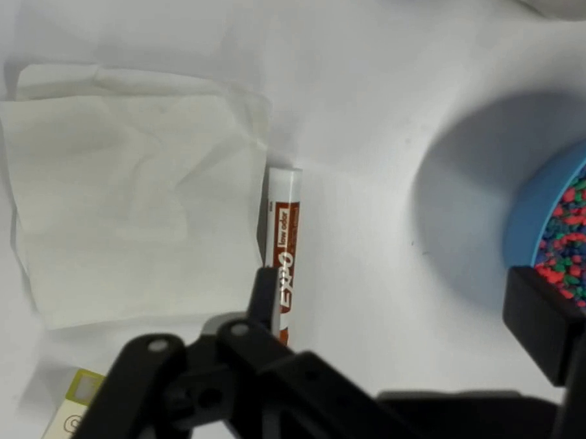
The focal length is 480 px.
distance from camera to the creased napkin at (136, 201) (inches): 10
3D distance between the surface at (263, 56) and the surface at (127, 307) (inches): 6
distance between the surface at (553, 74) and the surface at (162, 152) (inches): 9
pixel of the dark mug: can't see any dark mug
